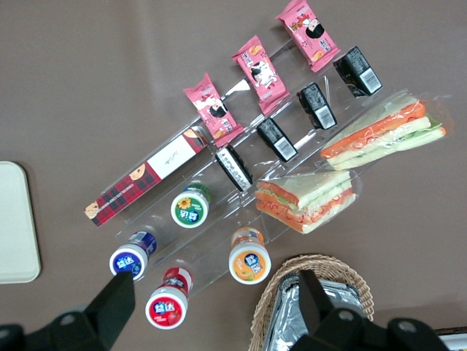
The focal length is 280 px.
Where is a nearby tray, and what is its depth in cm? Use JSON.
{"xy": [17, 223], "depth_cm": 59.4}
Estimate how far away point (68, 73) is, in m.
0.551
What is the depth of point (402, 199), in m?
0.587
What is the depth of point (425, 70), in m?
0.547
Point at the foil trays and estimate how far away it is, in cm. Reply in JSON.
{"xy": [287, 316], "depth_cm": 51.3}
